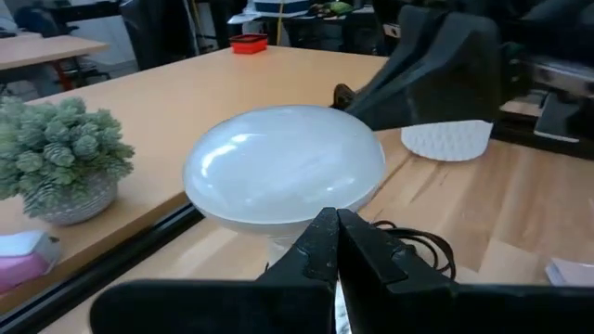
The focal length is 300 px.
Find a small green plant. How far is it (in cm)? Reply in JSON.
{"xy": [60, 145], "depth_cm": 29.8}
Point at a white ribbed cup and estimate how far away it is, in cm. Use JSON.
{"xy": [452, 140], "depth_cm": 39.1}
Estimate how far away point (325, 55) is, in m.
1.007
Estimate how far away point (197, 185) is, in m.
0.120
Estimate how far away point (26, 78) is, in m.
2.346
